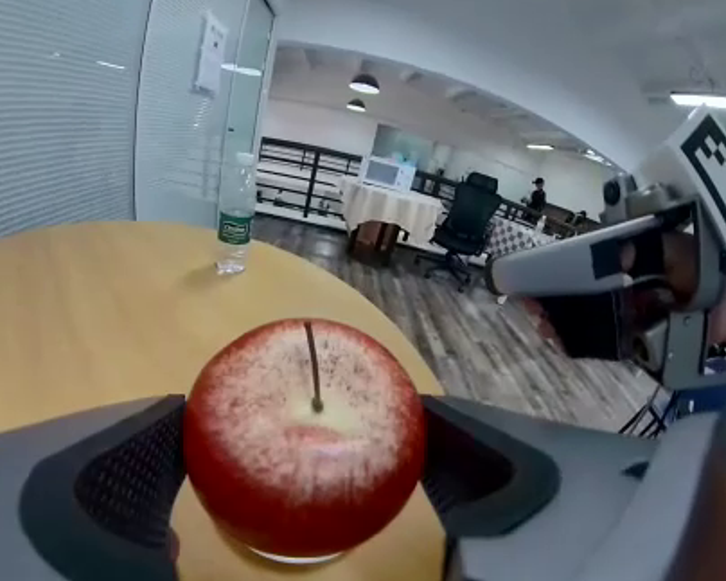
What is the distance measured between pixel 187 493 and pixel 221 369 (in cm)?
21.3

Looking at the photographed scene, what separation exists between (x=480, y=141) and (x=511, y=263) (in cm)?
509.1

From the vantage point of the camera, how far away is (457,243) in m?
2.62

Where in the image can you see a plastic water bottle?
[236,213]

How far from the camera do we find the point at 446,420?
0.230ft

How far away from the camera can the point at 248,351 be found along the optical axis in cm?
6.8

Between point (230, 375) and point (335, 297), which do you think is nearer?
point (230, 375)

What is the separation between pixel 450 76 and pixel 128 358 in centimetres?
347.8

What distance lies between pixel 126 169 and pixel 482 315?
8.886 ft

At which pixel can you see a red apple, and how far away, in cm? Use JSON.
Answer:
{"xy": [306, 432], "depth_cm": 5.7}

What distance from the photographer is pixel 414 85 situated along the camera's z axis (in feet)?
11.98

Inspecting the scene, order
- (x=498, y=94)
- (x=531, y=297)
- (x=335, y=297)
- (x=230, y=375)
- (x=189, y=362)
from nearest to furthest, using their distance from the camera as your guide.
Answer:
(x=230, y=375), (x=531, y=297), (x=189, y=362), (x=335, y=297), (x=498, y=94)

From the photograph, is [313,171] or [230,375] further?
[313,171]

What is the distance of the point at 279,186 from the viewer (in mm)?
3139

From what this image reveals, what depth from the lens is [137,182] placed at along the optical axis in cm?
90.5

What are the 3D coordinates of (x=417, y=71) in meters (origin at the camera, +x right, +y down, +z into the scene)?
(0.706, -2.346, 2.485)

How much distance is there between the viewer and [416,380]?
39.2 cm

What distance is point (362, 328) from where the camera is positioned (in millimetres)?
463

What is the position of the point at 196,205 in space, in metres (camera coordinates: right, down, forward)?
(-1.153, -0.600, 1.614)
